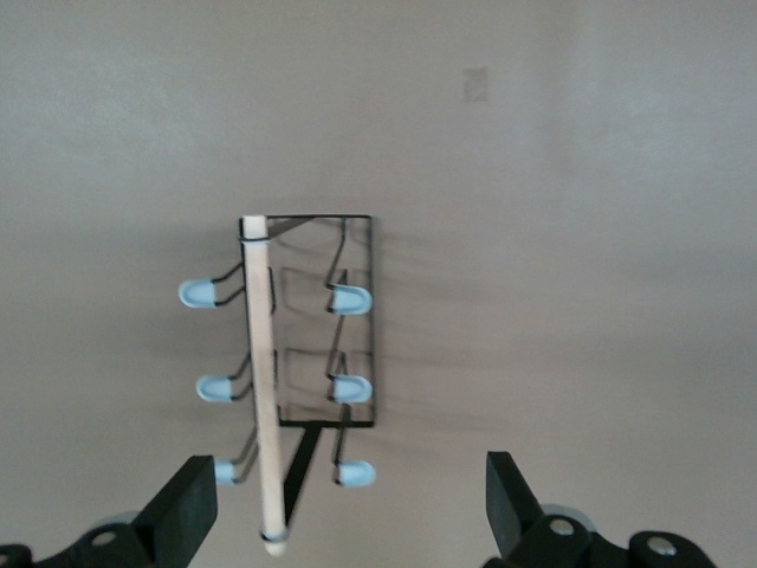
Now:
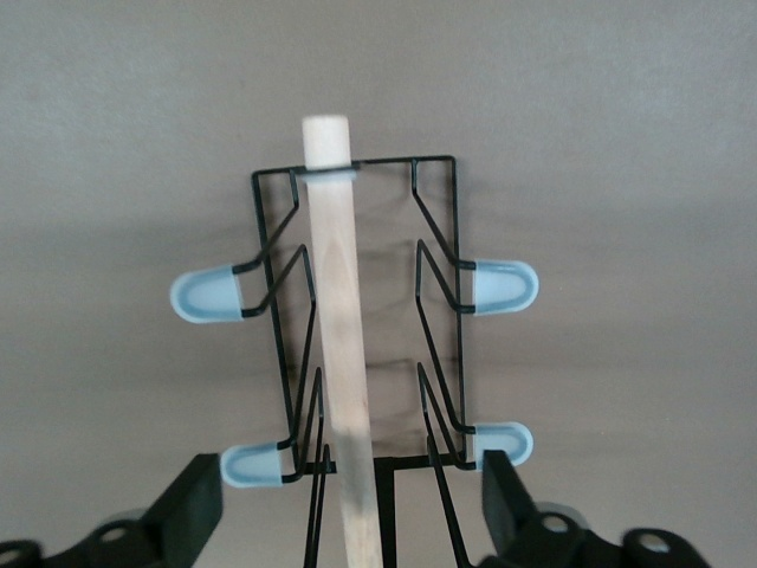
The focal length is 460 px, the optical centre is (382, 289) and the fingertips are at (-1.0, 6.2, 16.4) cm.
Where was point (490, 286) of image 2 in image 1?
[343, 298]
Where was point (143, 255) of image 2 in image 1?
[162, 259]
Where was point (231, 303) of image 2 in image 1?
[209, 298]
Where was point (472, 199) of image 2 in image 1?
[384, 244]
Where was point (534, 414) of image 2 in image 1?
[425, 397]
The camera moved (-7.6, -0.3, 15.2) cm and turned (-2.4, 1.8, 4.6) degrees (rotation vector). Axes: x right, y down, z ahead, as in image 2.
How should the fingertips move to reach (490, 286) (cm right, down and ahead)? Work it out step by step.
Same point in image 1: (343, 298)
Lens distortion: small
Corrected for the turn = (343, 298) rotated by (2.4, -1.8, -4.6) degrees = (328, 282)
Parallax in x = 328 - 490 = -162 px
Pixels from centre = 328 - 382 = -54 px
Depth = (focal length · move right - pixels from centre · move ahead) / parallax = (460 · (-7.6) - (-54) · 15.2) / (-162) = (-3496 - (-820.8)) / (-162) = -2675.2 / (-162) = 16.5 cm
Right of the camera = (x - centre x) · depth / focal length = (490 - 382) · 16.5 / 460 = 3.9 cm
Down from the camera = (y - centre y) · depth / focal length = (286 - 289) · 16.5 / 460 = -0.1 cm
From the fingertips = (right, down, depth) - fingertips = (3.9, -0.1, 16.5) - (-1.0, 6.2, 16.4) = (4.9, -6.3, 0.1) cm
Is that point where the fingertips would close? no
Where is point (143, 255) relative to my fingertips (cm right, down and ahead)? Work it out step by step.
Same point in image 1: (162, 259)
Lens distortion: small
Corrected for the turn = (162, 259) rotated by (2.4, -1.8, -4.6) degrees = (141, 258)
Parallax in y = 258 - 255 = 3 px, too small to triangulate
Estimated depth ≈ 31.2 cm
Right of the camera = (x - centre x) · depth / focal length = (143 - 382) · 31.2 / 460 = -16.2 cm
Down from the camera = (y - centre y) · depth / focal length = (255 - 289) · 31.2 / 460 = -2.3 cm
From the fingertips = (right, down, depth) - fingertips = (-16.2, -2.3, 31.2) - (-1.0, 6.2, 16.4) = (-15.2, -8.5, 14.8) cm
Is that point where the fingertips would close? no
